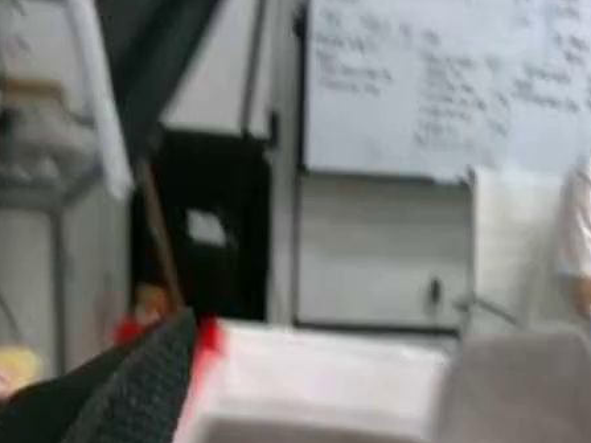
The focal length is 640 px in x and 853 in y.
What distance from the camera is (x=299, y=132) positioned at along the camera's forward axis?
93.78 inches

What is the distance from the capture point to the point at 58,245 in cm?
170.2

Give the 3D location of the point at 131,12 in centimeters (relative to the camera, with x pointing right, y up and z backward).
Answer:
(-26.0, 25.2, -113.3)

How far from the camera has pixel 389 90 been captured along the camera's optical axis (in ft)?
7.712

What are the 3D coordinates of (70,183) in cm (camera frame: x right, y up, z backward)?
(-57.9, 6.9, -182.1)

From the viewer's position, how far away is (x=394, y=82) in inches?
92.41

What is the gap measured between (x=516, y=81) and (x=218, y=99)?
1.121 meters

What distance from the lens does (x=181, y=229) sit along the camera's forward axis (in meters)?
2.540

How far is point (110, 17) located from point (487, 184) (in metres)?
1.102

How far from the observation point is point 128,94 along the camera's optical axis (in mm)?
1141

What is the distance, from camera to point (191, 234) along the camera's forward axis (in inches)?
100.18

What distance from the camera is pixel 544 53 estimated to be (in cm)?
232.6

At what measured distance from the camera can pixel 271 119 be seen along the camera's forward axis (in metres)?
2.502

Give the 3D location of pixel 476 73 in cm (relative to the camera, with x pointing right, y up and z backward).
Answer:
(67.1, 40.9, -234.0)

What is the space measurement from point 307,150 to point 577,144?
1043 mm

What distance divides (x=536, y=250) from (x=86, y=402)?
1.916 metres

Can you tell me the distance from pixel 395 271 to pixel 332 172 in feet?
1.553
